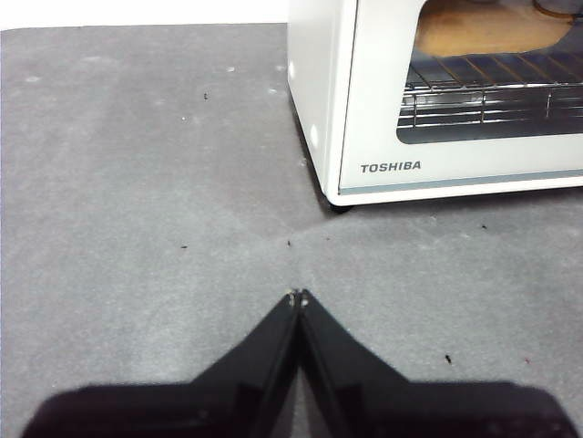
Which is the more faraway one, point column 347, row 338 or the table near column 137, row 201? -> table near column 137, row 201
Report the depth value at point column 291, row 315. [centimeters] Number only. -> 10.8
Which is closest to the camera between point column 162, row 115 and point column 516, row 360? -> point column 516, row 360
